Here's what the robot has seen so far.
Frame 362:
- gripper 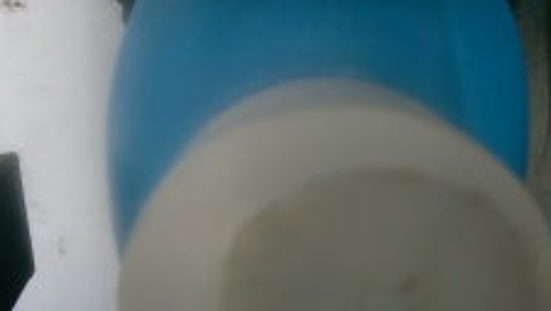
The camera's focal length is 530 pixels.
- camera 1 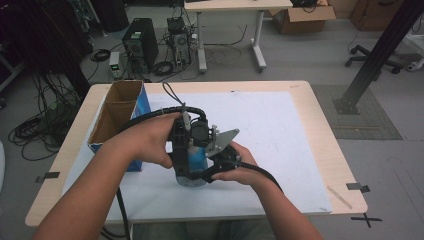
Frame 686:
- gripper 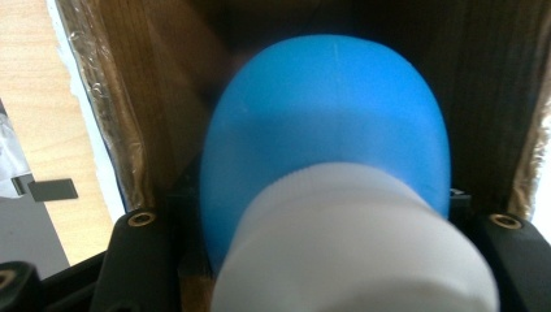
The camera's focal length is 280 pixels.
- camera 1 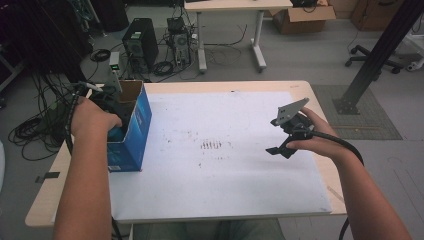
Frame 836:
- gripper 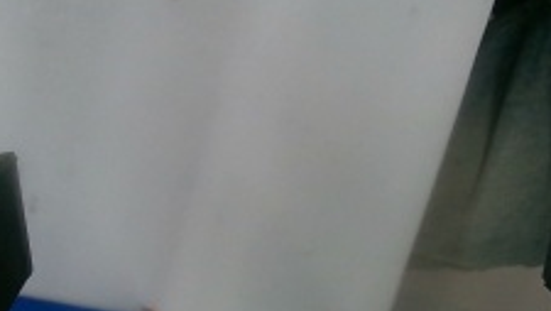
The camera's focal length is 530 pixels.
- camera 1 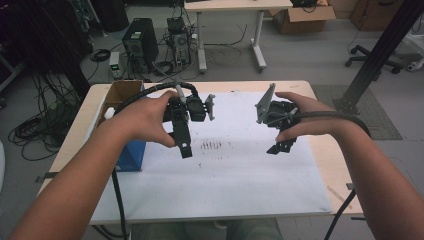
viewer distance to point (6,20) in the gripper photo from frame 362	0.257 m
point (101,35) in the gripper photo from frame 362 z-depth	0.258 m
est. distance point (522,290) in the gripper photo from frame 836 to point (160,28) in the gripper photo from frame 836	1.044 m
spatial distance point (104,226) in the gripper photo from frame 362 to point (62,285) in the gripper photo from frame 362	0.049 m
